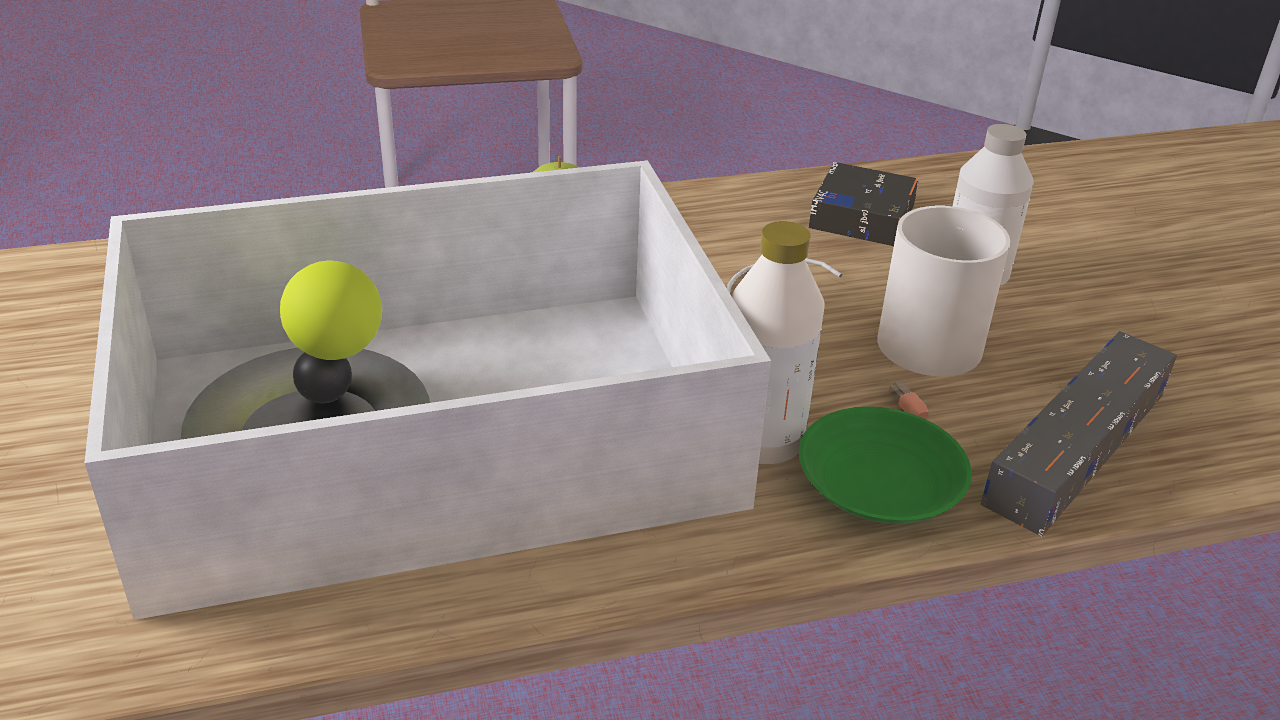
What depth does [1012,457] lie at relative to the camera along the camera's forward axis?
78.9cm

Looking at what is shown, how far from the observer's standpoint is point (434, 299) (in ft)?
3.079

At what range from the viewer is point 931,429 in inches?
32.98

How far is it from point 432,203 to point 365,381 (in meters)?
0.137

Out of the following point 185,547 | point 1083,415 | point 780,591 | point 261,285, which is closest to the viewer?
point 185,547

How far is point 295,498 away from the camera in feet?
2.262

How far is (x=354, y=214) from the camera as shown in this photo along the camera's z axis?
878mm

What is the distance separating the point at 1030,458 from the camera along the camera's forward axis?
2.589 feet

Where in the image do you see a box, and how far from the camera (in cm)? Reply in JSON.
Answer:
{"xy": [862, 203], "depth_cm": 107.3}

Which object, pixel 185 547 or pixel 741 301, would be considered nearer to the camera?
pixel 185 547

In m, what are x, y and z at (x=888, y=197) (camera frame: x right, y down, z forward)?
(0.218, -0.143, 1.083)

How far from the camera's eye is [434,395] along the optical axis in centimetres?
87.9

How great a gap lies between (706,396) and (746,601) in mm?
125

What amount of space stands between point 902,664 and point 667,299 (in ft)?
3.812

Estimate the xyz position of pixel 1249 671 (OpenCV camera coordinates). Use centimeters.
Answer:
(93.3, 47.7, 188.6)

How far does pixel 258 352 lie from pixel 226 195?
2.196m

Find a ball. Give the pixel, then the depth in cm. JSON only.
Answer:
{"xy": [321, 378], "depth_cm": 83.6}

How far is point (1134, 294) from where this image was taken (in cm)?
102.3

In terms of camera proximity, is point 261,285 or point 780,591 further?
point 261,285
